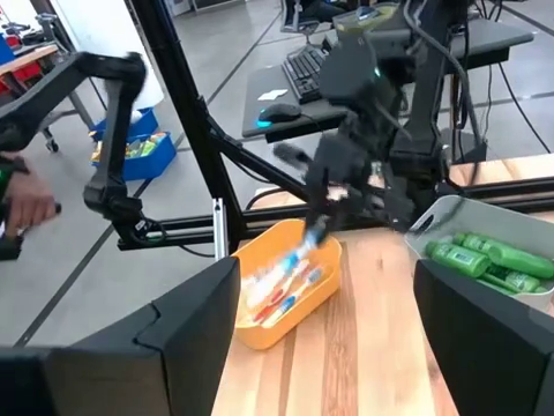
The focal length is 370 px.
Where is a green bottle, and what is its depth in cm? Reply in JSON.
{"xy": [470, 261], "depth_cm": 53.1}
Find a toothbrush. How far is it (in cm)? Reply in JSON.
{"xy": [316, 273], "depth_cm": 61.7}
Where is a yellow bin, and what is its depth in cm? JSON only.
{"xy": [281, 238], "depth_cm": 64.9}
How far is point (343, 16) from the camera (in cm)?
122.4
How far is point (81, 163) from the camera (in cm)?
376.0
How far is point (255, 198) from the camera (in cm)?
85.2
